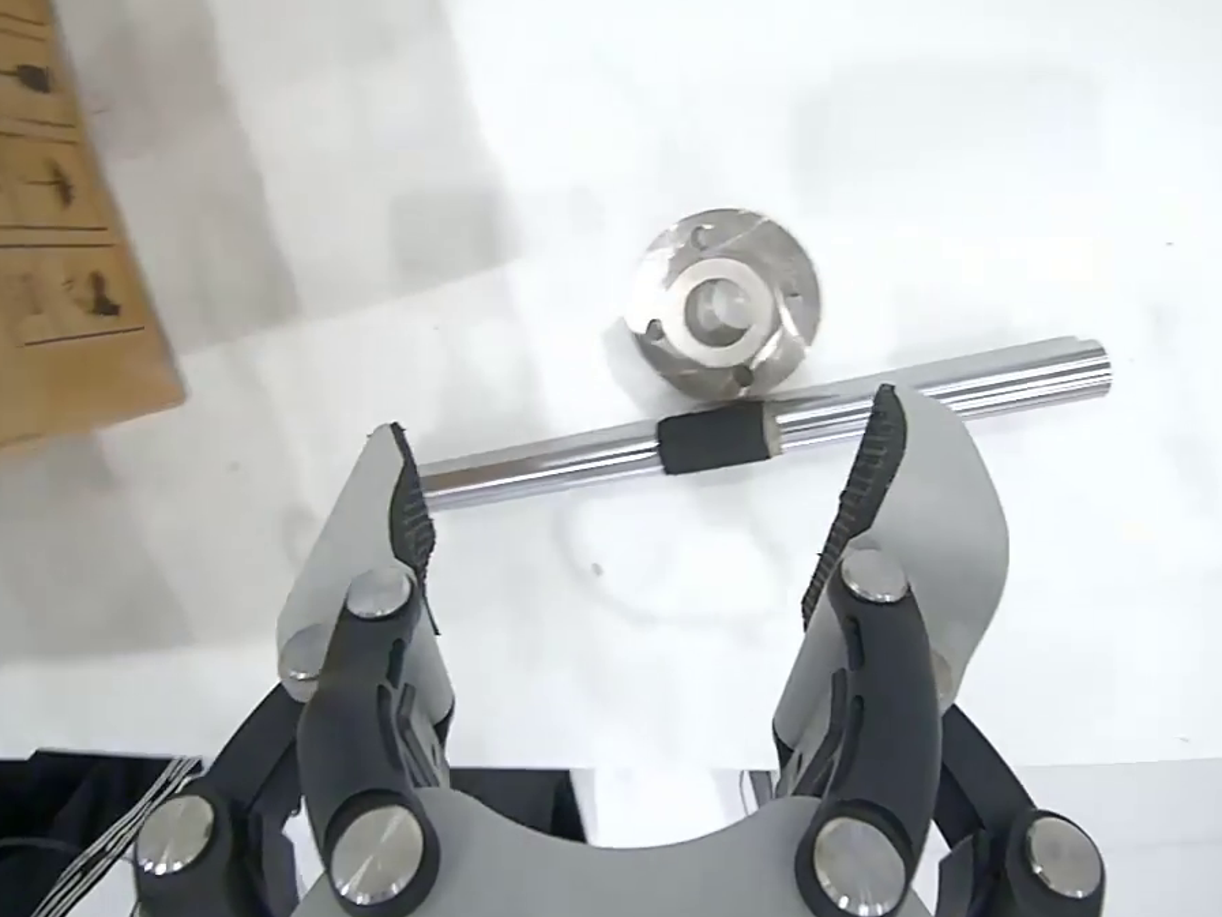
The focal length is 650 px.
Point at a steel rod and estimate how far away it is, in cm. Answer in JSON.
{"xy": [1033, 375], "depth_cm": 17.9}
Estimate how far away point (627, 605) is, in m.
0.234
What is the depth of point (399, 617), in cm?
8.5
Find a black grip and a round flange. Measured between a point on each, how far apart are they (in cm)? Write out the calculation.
Black grip: at (724, 435), depth: about 19.5 cm
Round flange: at (724, 305), depth: about 18.8 cm
Gap in the image plane: about 3.8 cm
Depth gap = 19.5 - 18.8 = 0.7 cm
Total distance = sqrt(gap in the image plane^2 + depth gap^2) = sqrt(3.8^2 + 0.7^2) = 3.9 cm
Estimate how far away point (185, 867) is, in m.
0.062
